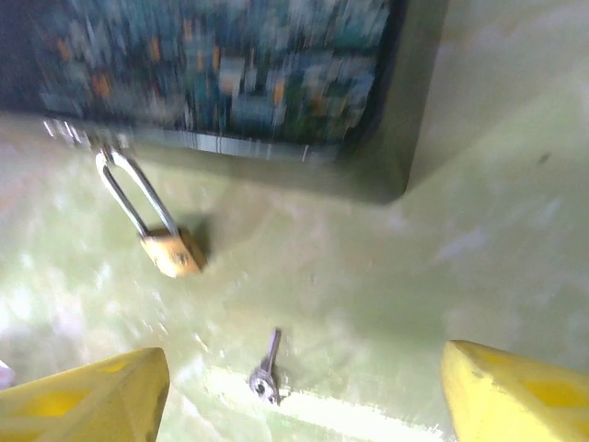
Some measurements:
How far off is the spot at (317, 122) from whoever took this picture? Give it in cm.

I'd say 8.9 centimetres.

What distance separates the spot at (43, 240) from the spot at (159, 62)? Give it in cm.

My estimate is 20.9 centimetres.

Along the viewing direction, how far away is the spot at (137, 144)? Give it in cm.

Maybe 12.6 centimetres.

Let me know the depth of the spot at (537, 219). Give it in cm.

Around 14.1 centimetres.

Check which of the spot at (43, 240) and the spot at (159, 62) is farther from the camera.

Looks like the spot at (43, 240).

